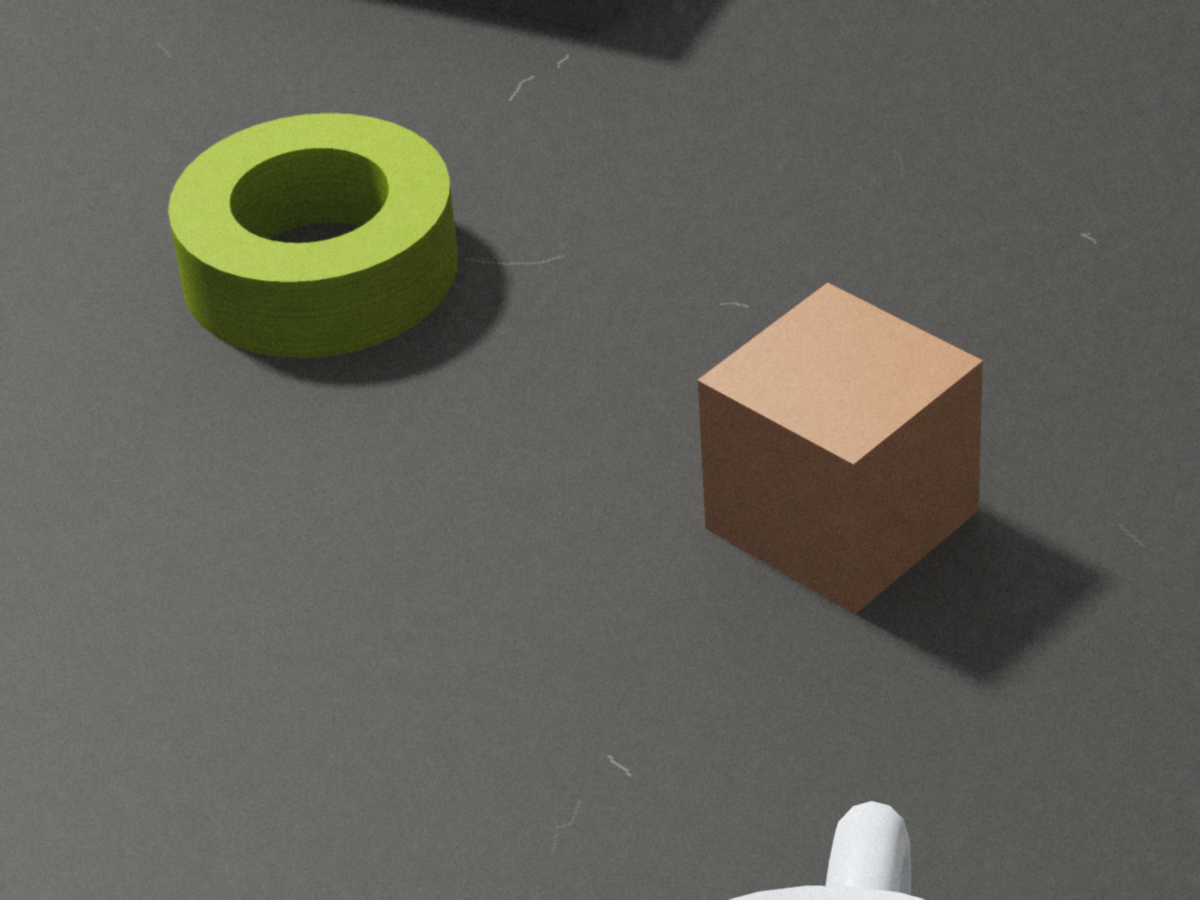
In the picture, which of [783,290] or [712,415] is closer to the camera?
[712,415]

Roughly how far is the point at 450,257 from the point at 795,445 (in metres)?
0.116

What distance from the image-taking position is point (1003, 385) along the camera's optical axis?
602 mm

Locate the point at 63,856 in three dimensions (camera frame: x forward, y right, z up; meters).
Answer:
(0.526, -0.089, -0.068)

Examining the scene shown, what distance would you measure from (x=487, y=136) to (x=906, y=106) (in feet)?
0.294

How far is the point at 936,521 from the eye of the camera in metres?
0.566

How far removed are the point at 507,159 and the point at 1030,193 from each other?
0.361 feet

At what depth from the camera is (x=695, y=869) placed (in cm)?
51.5

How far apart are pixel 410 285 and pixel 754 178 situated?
82 millimetres

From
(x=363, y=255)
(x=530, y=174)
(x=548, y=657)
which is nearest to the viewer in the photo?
(x=548, y=657)

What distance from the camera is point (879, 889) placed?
1.377 feet

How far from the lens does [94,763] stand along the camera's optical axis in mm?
541

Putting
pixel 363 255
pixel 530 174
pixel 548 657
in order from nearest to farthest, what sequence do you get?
pixel 548 657
pixel 363 255
pixel 530 174

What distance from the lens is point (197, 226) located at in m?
0.624

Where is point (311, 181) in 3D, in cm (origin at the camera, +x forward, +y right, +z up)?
(64.8, -5.9, 5.5)

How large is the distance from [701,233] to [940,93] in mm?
69

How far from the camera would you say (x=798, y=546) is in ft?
1.834

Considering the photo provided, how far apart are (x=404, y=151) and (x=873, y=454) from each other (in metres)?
0.146

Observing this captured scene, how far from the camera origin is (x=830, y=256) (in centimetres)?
63.6

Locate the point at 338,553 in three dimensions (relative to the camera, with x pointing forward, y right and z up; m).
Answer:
(0.578, -0.048, -0.019)

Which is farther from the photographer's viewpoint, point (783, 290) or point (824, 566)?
point (783, 290)

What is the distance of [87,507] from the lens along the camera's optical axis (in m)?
0.592
